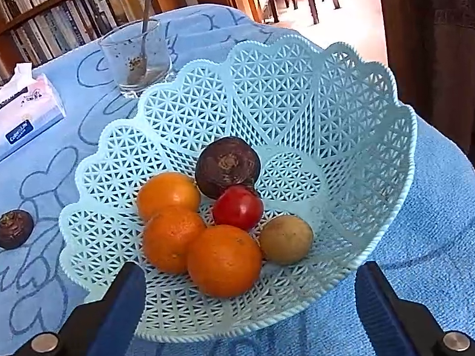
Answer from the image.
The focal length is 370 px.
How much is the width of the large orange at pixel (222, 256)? 0.037 m.
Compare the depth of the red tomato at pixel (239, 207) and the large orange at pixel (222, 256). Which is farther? The red tomato.
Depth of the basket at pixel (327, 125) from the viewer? 0.240 m.
